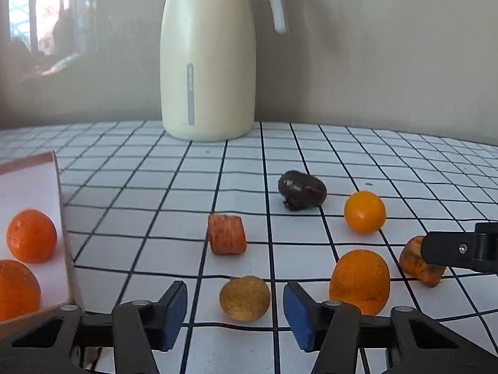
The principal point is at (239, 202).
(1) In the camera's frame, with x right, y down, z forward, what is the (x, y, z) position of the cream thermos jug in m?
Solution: (-0.033, -0.219, 0.353)
